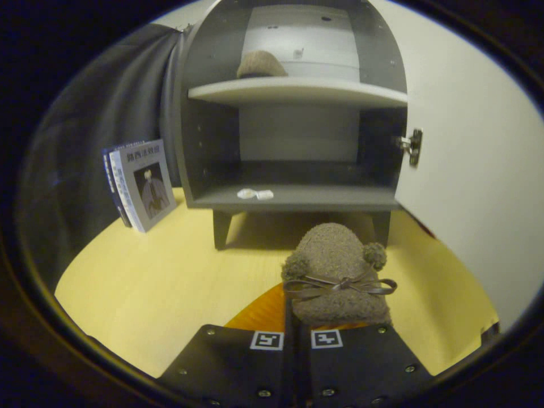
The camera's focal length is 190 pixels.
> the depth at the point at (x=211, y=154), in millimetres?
Looks like 338 mm.
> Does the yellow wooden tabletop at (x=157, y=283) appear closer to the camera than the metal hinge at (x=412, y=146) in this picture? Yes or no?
No.
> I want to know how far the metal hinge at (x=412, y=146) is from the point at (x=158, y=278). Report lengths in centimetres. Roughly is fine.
Around 50 cm.
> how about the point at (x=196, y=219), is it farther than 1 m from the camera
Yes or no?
No.
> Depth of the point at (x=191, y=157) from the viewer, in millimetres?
Estimated at 271 mm.
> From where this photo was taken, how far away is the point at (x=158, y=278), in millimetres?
The depth is 276 mm.
